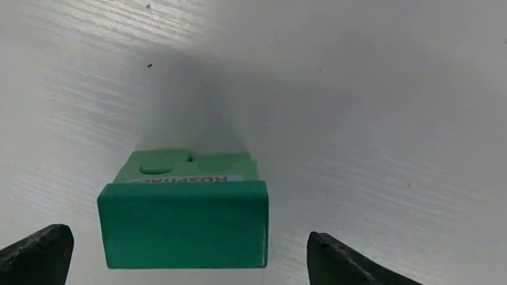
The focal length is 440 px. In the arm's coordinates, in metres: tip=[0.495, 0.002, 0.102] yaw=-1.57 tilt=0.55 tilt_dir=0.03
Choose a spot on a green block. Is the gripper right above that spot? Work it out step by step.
Green block: at (178, 210)
Going straight down, the gripper lands at: (187, 232)
Offset right in the image ≈ -0.004 m
Offset up in the image ≈ 0.009 m
Image right, in the arm's axes = (cos(yaw), sin(yaw)) = (cos(-1.57), sin(-1.57)) = (0.001, -1.000)
Image up, in the arm's axes = (-sin(yaw), cos(yaw)) = (1.000, 0.001)
Move = offset right × image right + offset up × image up = -0.004 × (0.001, -1.000) + 0.009 × (1.000, 0.001) = (0.009, 0.004) m
Goal = tip + move = (0.495, 0.002) + (0.009, 0.004) = (0.504, 0.006) m
Length of the move = √(0.009² + 0.004²) = 0.010 m
Lined up (within 0.02 m)? 0.010 < 0.02, so yes
